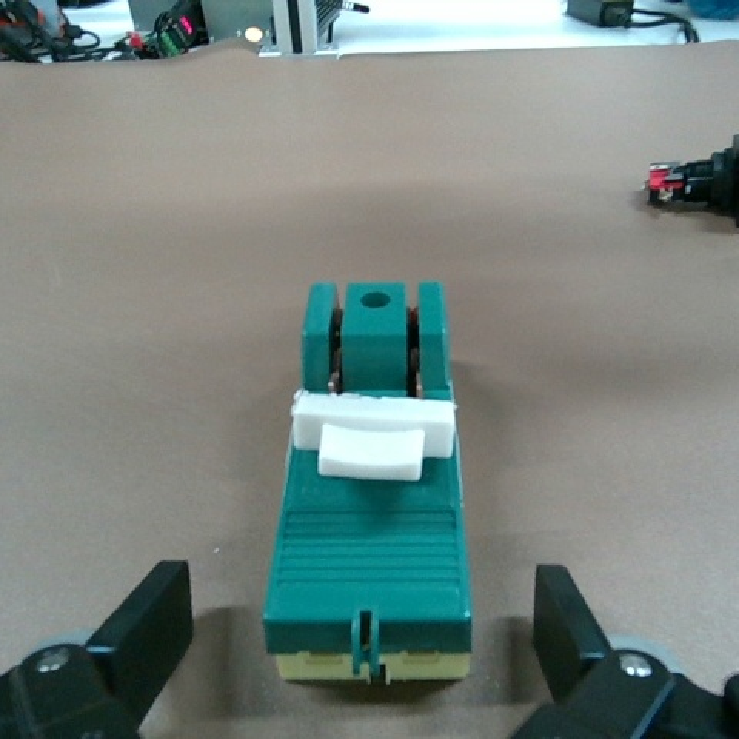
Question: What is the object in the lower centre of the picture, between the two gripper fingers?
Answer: A knife switch

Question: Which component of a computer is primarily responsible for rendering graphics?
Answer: The graphics processing unit (GPU)

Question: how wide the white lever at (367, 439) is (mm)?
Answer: 12

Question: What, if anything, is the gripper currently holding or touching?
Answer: Nothing; its fingers are open.

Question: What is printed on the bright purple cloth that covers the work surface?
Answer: The surface covering is brown, not purple.

